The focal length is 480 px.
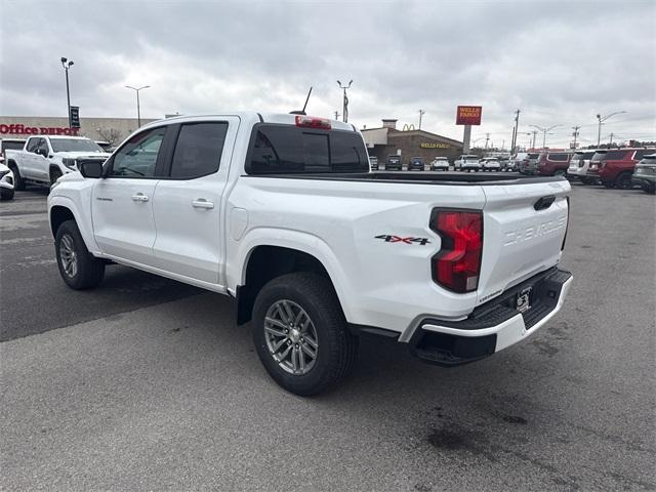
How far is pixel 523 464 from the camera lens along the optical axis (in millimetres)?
2654

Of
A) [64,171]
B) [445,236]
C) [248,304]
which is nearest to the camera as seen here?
[445,236]

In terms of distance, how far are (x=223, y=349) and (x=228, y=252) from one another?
961 mm

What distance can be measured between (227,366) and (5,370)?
1641mm

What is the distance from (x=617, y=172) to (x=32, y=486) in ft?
83.1

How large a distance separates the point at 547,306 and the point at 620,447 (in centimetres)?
98

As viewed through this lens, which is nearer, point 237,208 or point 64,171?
point 237,208

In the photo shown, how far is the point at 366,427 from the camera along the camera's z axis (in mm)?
3000

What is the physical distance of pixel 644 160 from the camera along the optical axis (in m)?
19.8

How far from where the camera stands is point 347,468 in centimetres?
260

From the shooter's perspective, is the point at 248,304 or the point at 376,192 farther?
the point at 248,304

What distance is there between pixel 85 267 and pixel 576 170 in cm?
2413

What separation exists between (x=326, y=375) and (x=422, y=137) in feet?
233

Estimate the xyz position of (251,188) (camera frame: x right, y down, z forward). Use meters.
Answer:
(-0.56, -0.42, 3.52)

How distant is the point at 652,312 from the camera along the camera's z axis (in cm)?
524

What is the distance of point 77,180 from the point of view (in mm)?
5371

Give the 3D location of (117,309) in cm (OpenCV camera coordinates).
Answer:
(-221, 66, 507)

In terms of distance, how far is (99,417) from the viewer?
3.04 metres

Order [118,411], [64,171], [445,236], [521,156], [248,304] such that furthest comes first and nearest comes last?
[521,156]
[64,171]
[248,304]
[118,411]
[445,236]

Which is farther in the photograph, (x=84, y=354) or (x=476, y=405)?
(x=84, y=354)

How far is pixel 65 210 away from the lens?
5711mm

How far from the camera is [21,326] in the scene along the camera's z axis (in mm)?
4500

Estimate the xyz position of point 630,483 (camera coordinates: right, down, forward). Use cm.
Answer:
(158, 123, 251)
